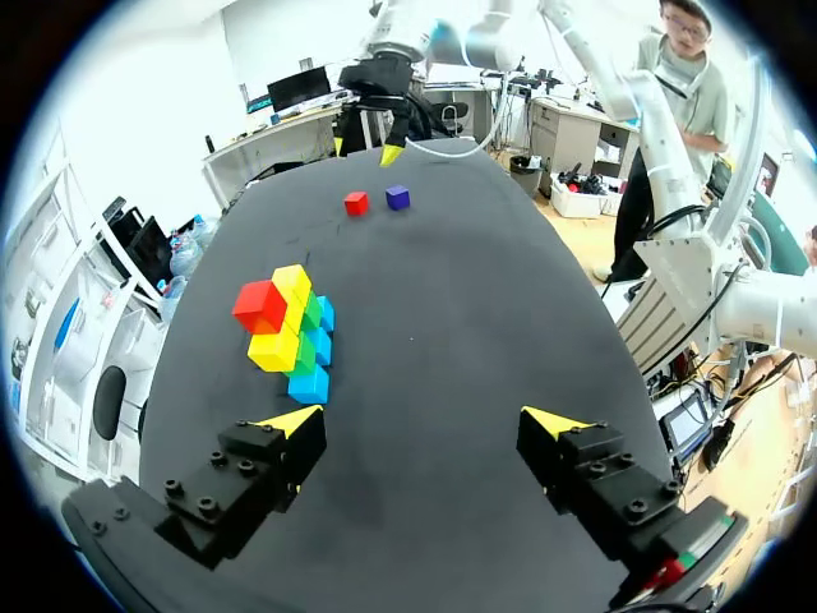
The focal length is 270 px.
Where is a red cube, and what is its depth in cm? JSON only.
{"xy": [259, 309], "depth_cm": 16.8}
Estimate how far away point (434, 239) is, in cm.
37.5
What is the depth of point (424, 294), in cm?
31.4
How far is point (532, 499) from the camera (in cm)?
17.1
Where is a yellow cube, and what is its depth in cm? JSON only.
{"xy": [273, 351], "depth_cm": 18.0}
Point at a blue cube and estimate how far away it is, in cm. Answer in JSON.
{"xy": [319, 337], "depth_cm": 25.6}
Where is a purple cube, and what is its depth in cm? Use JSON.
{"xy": [398, 198], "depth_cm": 41.5}
